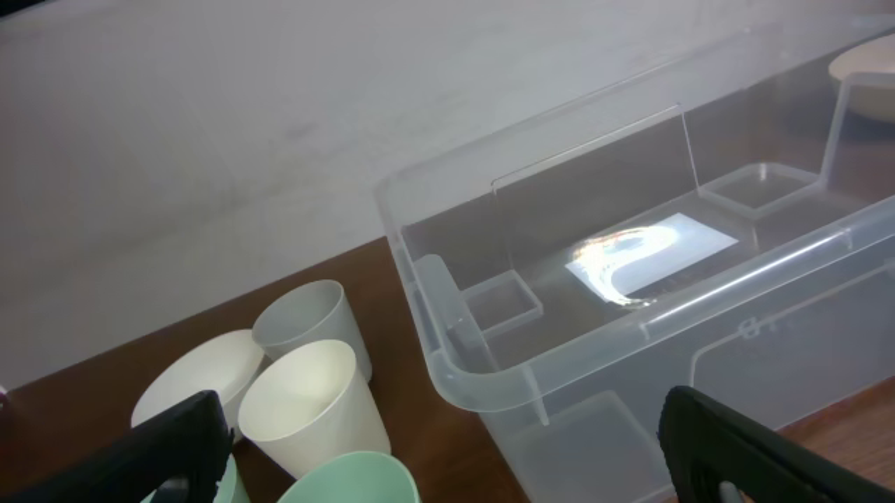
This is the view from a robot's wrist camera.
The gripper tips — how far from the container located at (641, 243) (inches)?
about 14.3in

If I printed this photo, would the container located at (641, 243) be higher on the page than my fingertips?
yes

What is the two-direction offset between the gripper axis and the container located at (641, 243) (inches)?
right 6.9in, down 4.0in

